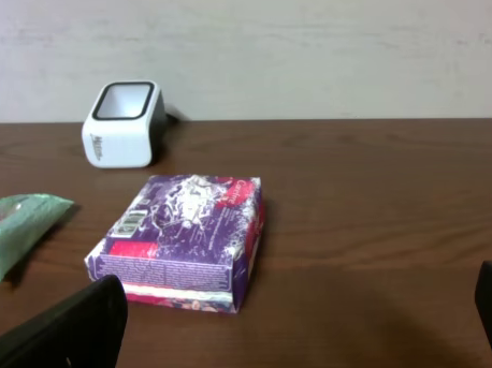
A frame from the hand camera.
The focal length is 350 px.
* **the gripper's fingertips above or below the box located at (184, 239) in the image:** below
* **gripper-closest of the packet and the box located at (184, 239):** the box
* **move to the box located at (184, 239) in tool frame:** left: 0.084 metres / down: 0.086 metres / forward: 0.150 metres
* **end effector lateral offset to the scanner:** left: 0.221 metres
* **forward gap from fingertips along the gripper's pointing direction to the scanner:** 0.359 metres
